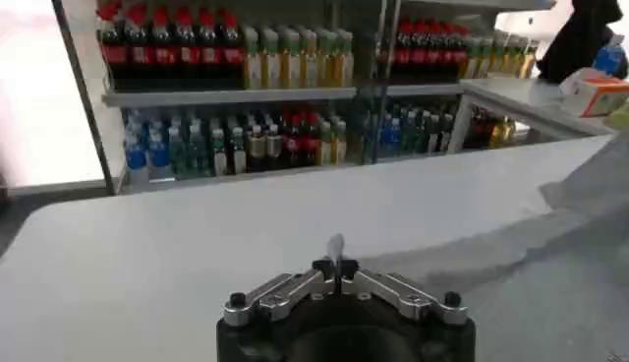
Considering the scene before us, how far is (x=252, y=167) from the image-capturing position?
1.289 meters

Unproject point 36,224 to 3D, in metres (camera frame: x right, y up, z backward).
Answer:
(-0.317, -0.045, -0.366)

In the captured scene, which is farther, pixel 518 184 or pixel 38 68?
pixel 38 68

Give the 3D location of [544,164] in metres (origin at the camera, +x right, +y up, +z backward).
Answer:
(0.428, 0.038, -0.601)

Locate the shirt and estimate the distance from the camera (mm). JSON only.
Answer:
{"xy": [579, 284], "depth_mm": 335}

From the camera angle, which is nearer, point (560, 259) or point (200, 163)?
point (560, 259)

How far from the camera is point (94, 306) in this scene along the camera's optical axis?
27.8cm

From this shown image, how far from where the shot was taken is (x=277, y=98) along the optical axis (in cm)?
118.6

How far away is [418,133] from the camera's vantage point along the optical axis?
1497 mm

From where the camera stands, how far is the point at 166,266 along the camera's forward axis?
324 millimetres

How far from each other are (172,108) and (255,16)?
1.684ft

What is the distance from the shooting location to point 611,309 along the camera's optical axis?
0.309 metres

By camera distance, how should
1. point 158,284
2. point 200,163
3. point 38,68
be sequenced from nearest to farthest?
point 158,284 → point 200,163 → point 38,68

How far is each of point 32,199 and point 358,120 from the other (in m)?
1.688

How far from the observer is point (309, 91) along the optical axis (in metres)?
1.217

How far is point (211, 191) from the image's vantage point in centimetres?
44.7

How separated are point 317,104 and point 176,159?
66.1 cm

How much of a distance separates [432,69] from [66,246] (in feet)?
4.715
